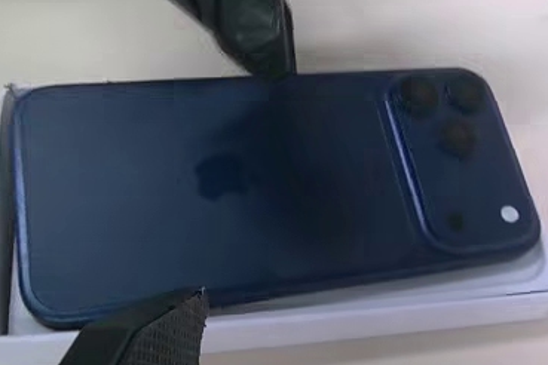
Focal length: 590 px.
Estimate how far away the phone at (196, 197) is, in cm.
19.2
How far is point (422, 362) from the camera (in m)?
0.182
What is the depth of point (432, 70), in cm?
22.7
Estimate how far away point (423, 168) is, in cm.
20.4
